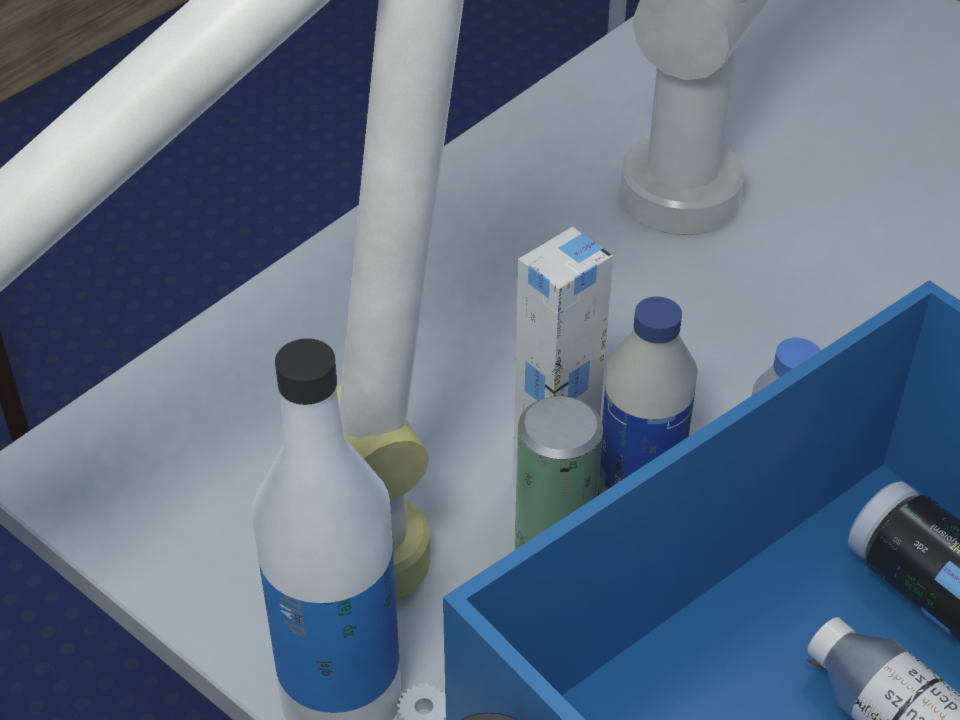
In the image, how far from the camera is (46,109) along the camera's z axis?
2815mm

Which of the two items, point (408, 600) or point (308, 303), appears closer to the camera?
point (408, 600)

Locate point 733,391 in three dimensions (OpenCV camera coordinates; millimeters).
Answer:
(190, 24, 1189)

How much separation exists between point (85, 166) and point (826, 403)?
505mm

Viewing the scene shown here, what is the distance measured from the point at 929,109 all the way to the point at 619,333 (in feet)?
1.376

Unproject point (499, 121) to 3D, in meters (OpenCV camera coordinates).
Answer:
(0.018, -0.215, 1.426)

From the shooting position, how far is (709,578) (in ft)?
3.428

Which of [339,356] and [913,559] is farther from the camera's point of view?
[339,356]

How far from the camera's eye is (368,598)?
2.890ft

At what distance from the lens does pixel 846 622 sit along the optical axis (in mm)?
1037

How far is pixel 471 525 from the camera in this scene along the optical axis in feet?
3.602

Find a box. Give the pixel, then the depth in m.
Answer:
(561, 323), 0.984 m

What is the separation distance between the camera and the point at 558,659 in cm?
96.4

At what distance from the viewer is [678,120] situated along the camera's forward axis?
4.130 feet

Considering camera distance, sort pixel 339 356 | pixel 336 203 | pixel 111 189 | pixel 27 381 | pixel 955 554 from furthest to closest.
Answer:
pixel 336 203, pixel 27 381, pixel 339 356, pixel 955 554, pixel 111 189

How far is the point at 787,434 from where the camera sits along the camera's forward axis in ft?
3.265

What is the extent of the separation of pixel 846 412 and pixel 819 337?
0.663 ft

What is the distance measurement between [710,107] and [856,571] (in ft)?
1.293
